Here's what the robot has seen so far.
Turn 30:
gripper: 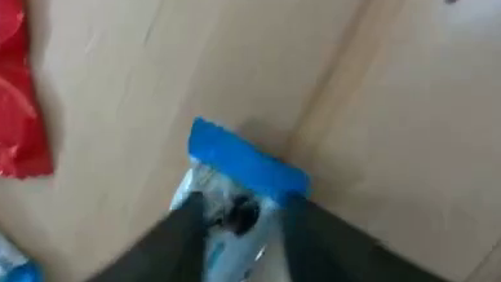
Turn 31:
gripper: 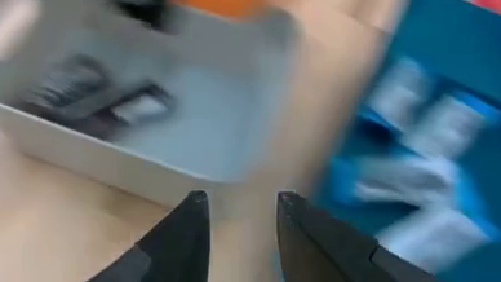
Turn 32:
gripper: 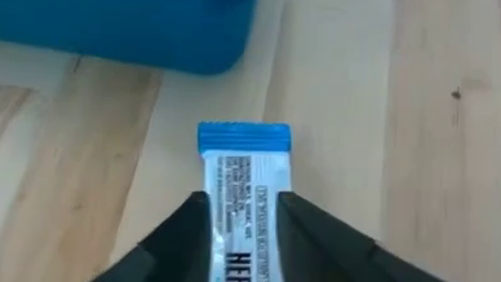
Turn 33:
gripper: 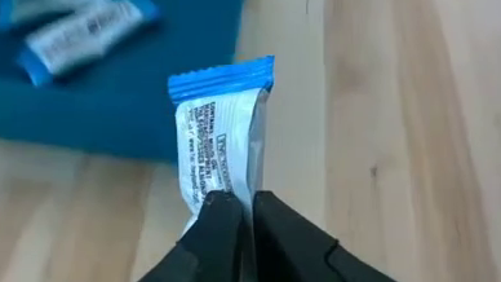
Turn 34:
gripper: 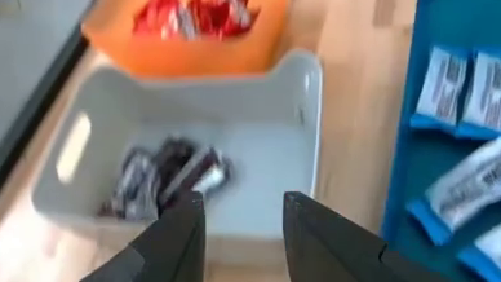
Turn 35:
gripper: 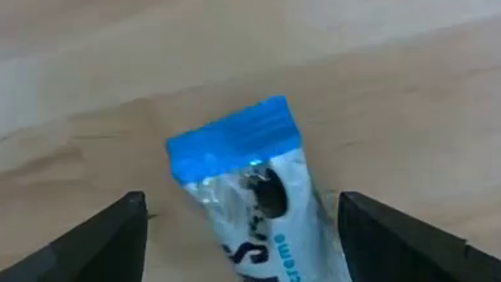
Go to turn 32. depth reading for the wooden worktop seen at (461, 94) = 6.8 inches
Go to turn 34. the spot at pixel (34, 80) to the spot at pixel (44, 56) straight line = 6.7 inches
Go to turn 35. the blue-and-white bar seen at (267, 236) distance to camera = 3.9 inches
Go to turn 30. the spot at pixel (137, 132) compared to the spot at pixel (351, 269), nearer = The spot at pixel (351, 269)
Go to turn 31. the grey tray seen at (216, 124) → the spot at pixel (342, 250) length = 9.8 inches
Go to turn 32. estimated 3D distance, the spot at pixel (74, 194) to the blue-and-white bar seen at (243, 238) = 2.7 inches
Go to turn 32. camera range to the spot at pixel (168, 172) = 6.1 inches
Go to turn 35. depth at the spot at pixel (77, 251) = 2.7 inches
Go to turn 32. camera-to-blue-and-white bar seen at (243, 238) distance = 4.9 inches
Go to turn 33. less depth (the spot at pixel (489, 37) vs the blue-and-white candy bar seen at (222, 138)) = The blue-and-white candy bar seen at (222, 138)
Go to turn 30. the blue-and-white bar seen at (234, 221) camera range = 4.4 inches
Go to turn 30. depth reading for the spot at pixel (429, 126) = 4.1 inches
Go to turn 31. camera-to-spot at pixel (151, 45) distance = 13.3 inches
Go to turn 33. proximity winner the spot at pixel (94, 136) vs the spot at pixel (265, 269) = The spot at pixel (265, 269)
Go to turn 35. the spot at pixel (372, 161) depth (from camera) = 4.6 inches
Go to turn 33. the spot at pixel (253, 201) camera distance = 3.9 inches
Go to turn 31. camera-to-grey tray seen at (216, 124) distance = 12.5 inches
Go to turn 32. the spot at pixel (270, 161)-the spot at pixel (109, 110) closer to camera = The spot at pixel (270, 161)
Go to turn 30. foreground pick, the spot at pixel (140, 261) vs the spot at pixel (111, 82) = The spot at pixel (140, 261)
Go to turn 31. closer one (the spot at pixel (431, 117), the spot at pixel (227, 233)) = The spot at pixel (227, 233)
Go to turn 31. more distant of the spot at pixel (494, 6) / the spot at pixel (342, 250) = The spot at pixel (494, 6)
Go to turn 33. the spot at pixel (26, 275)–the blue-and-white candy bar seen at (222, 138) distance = 5.7 inches
